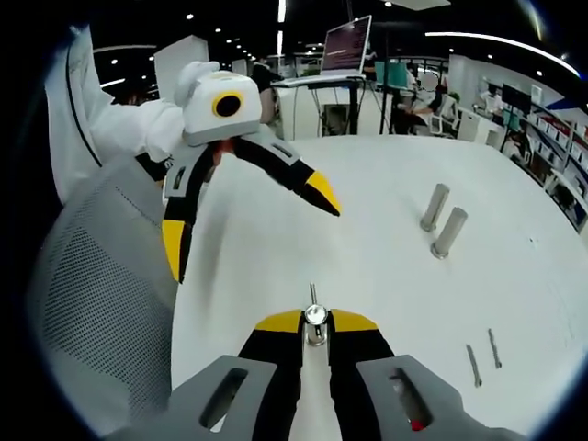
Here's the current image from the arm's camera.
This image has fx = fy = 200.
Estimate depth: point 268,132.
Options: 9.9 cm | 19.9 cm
19.9 cm
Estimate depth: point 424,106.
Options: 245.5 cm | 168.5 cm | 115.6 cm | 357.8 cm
168.5 cm
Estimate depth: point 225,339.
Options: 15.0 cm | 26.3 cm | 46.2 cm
15.0 cm
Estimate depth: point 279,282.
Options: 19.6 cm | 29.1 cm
19.6 cm
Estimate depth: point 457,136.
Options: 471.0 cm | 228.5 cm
228.5 cm
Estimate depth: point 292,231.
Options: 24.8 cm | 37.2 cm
24.8 cm
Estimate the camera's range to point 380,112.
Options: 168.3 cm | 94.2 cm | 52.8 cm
168.3 cm
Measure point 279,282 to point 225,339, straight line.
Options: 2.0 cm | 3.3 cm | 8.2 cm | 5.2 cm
8.2 cm
